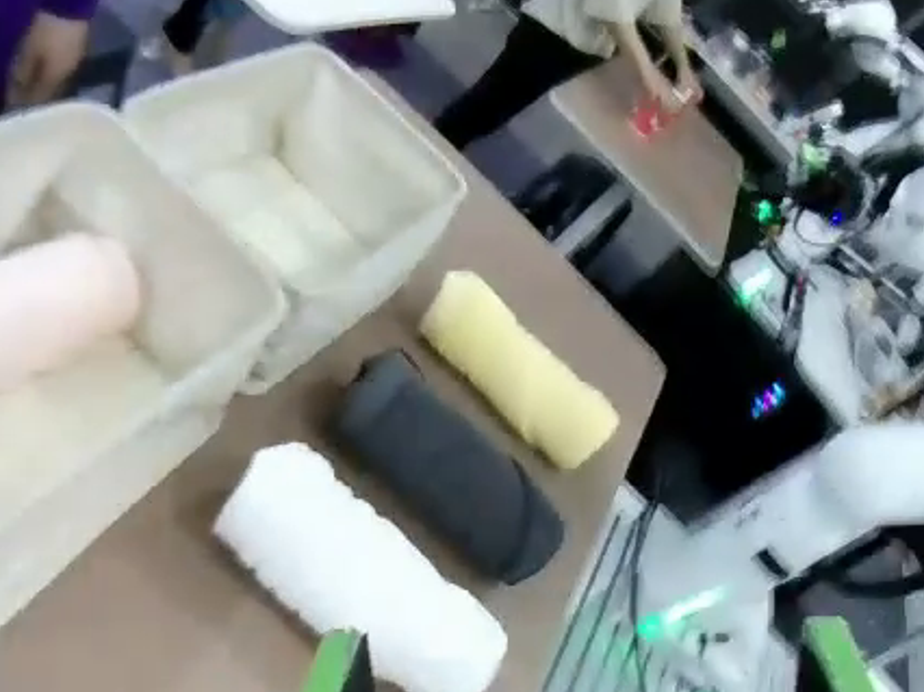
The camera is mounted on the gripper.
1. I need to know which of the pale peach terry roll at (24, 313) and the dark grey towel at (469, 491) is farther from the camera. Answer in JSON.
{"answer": "dark grey towel"}
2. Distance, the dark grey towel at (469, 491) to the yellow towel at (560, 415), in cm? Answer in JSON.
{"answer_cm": 17.6}
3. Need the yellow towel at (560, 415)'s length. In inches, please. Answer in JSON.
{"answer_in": 8.4}
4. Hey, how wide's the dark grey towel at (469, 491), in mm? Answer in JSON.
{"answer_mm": 79}
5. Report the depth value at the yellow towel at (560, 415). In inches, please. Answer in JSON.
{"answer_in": 29.4}
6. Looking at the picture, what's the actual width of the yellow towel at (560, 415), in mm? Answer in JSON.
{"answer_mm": 72}
